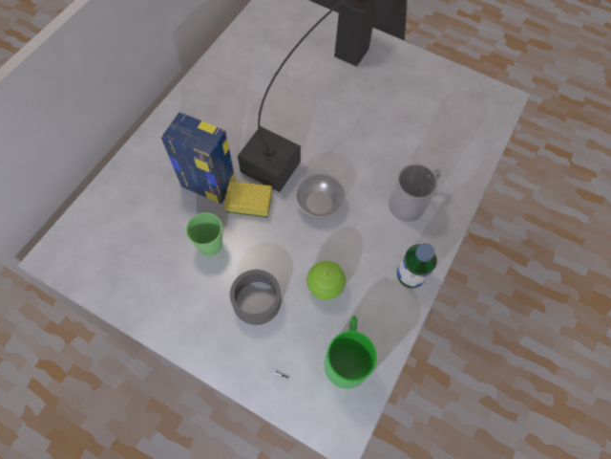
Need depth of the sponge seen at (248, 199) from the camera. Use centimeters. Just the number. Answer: 97.9
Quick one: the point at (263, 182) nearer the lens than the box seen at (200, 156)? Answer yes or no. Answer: No
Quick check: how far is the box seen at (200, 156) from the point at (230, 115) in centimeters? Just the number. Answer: 27.7
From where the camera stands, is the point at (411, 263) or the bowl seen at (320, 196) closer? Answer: point at (411, 263)
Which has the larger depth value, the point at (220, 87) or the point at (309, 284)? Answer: point at (220, 87)
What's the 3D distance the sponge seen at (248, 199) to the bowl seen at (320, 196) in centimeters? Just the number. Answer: 15.1
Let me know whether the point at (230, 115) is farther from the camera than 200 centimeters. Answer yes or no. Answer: No
